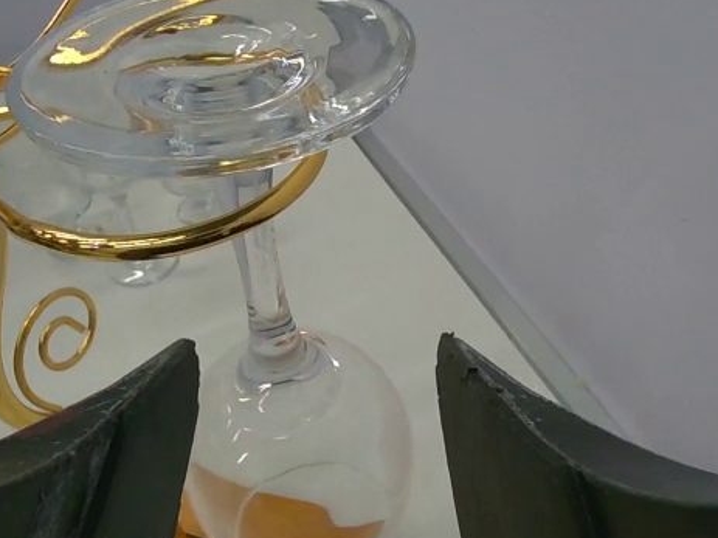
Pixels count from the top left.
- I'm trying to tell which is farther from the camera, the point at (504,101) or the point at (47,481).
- the point at (504,101)
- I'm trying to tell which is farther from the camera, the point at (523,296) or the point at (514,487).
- the point at (523,296)
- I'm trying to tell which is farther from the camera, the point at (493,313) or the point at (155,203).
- the point at (155,203)
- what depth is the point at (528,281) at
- 52.5 centimetres
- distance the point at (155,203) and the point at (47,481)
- 61.3 centimetres
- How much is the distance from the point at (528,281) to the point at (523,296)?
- 1.5 centimetres
